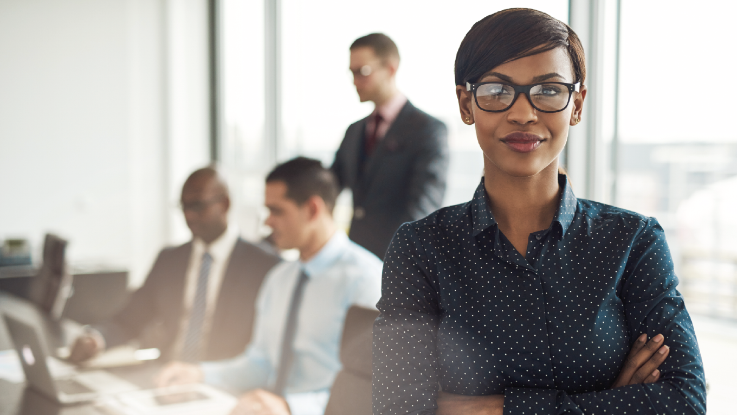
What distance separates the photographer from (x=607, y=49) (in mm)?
2559

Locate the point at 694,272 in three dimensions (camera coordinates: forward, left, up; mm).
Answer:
(2469, -1288, -257)

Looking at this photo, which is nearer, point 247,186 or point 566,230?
point 566,230

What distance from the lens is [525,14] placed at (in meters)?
1.03

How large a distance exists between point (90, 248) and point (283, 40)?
2507 millimetres

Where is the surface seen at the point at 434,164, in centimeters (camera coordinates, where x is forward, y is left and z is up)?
(244, -26, 17)

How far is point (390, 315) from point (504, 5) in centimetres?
181

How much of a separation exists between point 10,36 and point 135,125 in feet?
3.82

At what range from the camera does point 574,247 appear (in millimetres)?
1089

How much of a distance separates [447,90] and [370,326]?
192 cm

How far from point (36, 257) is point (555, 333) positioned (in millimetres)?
4711

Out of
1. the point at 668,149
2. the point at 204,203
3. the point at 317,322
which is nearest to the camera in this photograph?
the point at 317,322

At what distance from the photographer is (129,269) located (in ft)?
16.4

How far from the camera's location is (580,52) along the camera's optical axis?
109 centimetres

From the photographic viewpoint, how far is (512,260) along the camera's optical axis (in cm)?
108

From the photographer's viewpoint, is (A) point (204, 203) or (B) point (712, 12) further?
(A) point (204, 203)

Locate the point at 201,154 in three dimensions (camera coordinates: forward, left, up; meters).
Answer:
(5.78, 1.54, 0.49)

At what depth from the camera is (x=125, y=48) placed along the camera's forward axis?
18.0 ft

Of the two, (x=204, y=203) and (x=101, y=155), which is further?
(x=101, y=155)

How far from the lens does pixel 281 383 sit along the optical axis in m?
2.02

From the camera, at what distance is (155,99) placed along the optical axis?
564 cm

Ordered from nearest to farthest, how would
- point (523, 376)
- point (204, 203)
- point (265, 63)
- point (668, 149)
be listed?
point (523, 376), point (668, 149), point (204, 203), point (265, 63)

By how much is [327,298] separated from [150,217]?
4132mm
